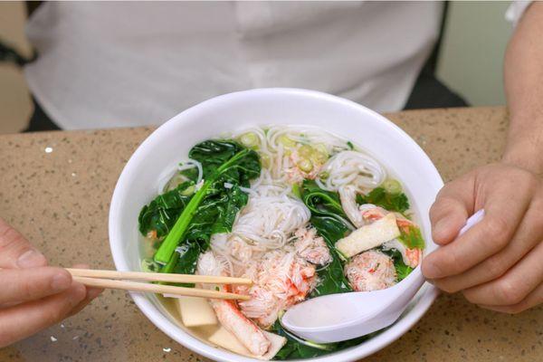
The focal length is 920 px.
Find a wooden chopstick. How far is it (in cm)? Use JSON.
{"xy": [158, 277], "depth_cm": 56.5}
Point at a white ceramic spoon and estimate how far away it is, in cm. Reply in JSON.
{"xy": [356, 308], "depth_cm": 57.2}
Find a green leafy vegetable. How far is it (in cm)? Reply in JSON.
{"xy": [213, 194], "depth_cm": 64.2}
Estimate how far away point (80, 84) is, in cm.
84.4
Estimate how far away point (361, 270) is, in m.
0.60
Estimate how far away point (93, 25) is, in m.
0.79
